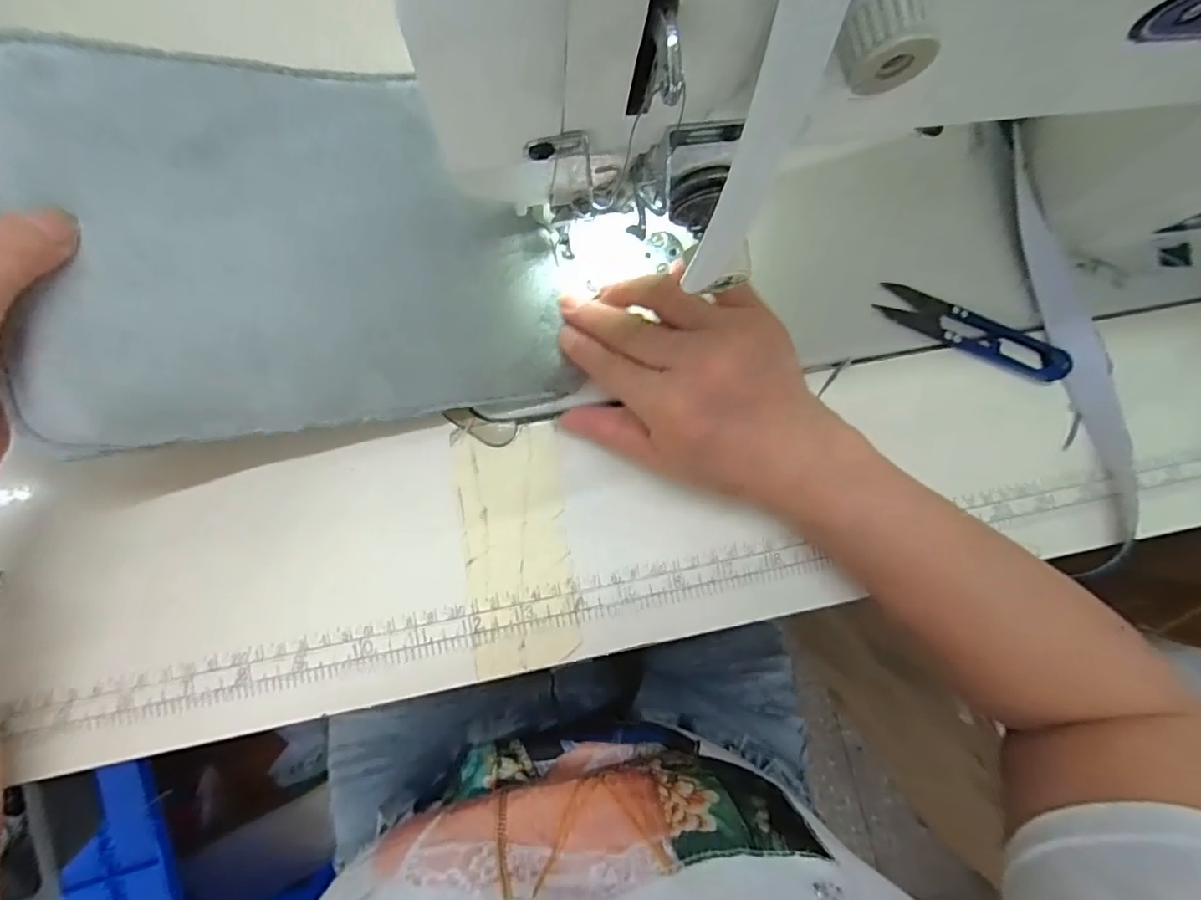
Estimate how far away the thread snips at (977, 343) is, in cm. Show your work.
Endpoints: (881, 287), (1072, 365)
True span ≈ 10.9 cm
Span in pixels = √((1072 − 881)² + (365 − 287)²) = 206 px
Focal length ≈ 580 px
Distance = focal length × true span ÷ span in pixels = 580 × 10.9 ÷ 206 = 30.7 cm
